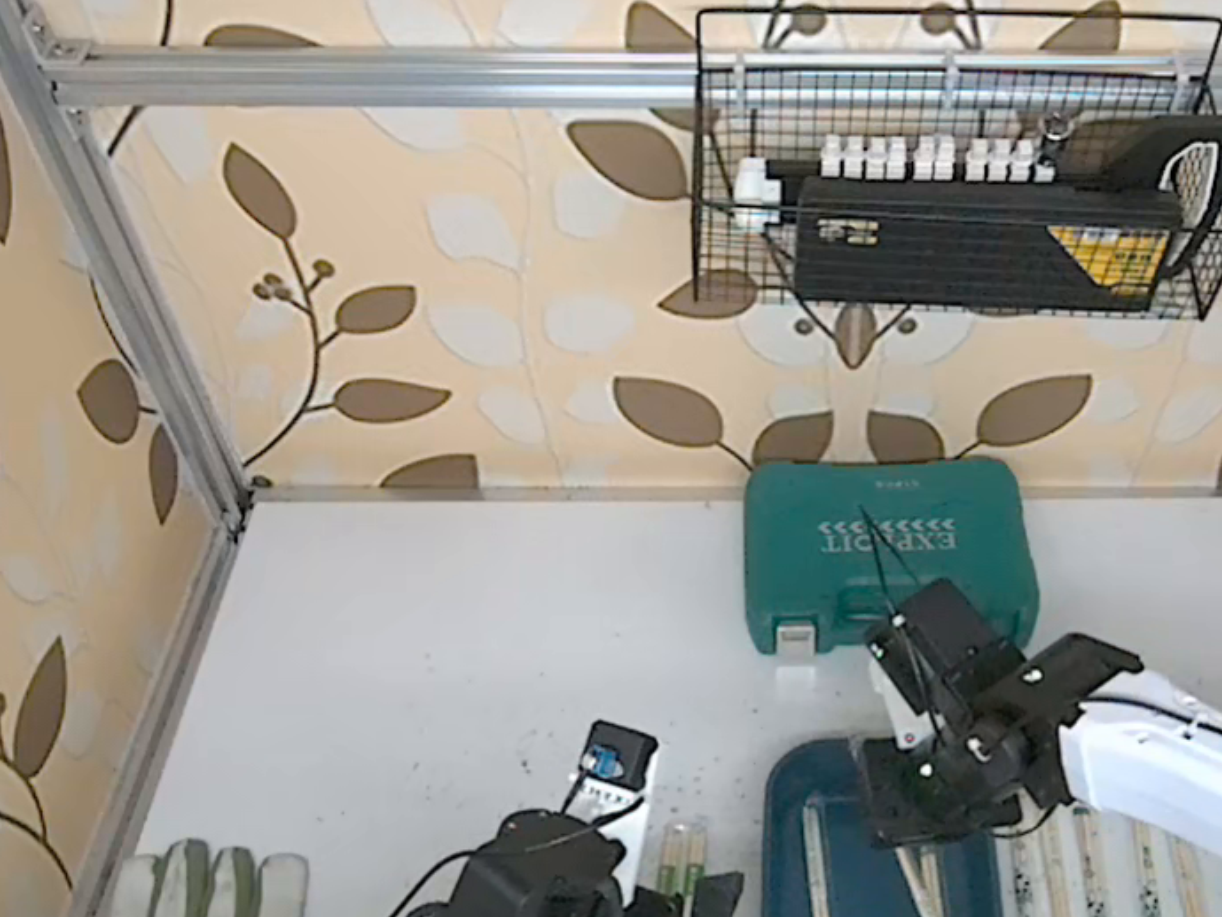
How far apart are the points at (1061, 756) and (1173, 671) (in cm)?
48.9
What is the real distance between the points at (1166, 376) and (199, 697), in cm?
88.0
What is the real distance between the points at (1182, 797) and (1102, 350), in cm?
63.6
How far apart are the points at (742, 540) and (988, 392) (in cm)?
26.1
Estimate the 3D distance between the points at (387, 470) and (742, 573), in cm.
37.3
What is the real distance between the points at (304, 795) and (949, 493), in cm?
60.8
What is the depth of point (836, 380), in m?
1.16
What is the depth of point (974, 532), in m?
1.15
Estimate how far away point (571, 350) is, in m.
1.13
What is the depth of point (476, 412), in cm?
118.8
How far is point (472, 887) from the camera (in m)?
0.58
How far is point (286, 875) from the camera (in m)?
0.98
